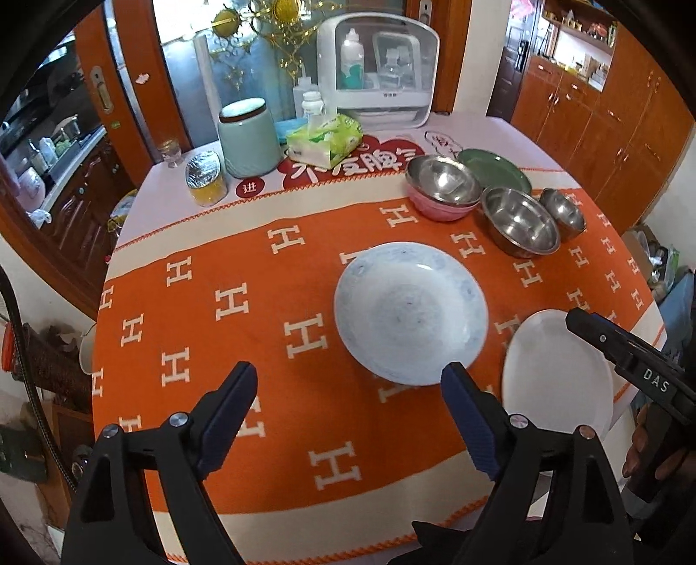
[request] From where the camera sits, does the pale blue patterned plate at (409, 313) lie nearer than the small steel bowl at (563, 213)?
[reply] yes
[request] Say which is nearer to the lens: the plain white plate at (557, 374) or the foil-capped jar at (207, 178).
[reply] the plain white plate
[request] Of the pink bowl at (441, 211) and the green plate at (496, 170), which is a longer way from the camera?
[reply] the green plate
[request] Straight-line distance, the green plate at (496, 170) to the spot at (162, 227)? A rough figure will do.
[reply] ~67 cm
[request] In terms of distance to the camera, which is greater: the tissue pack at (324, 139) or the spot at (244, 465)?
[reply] the tissue pack at (324, 139)
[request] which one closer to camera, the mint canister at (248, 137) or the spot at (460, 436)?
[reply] the spot at (460, 436)
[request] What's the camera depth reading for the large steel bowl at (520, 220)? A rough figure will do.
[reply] ~38 cm
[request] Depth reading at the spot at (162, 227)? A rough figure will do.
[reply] ~39 cm
